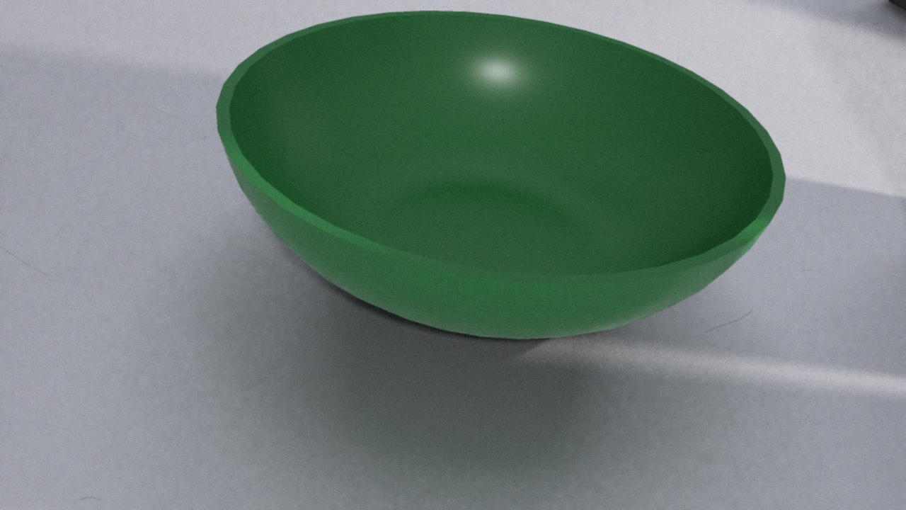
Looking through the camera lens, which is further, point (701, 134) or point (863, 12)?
point (863, 12)

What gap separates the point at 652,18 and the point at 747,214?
0.205 m

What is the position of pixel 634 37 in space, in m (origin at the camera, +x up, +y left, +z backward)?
(0.084, -0.071, -0.423)

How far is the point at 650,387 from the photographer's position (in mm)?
248

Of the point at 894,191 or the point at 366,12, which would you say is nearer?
the point at 894,191

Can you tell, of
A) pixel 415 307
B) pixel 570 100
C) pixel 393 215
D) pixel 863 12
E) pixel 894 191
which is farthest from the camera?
pixel 863 12

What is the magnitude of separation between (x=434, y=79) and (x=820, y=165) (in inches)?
5.10

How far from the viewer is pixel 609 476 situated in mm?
223

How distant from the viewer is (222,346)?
244mm

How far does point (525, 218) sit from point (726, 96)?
63mm

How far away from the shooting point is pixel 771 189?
250 millimetres

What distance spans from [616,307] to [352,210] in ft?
0.308

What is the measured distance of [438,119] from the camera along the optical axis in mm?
318

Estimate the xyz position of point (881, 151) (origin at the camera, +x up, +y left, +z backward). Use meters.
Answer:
(0.034, -0.143, -0.364)

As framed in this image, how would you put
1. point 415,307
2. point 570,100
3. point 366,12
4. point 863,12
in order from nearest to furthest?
point 415,307 < point 570,100 < point 366,12 < point 863,12

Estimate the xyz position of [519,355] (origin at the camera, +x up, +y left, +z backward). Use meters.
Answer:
(-0.023, -0.015, -0.253)

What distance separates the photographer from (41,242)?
268 millimetres

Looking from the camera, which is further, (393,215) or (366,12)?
(366,12)

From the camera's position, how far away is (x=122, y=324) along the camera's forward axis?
246mm

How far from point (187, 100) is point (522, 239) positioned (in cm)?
12.2

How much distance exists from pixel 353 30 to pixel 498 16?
0.146 ft

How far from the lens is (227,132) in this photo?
0.244 m

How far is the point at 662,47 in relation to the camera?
1.374 ft
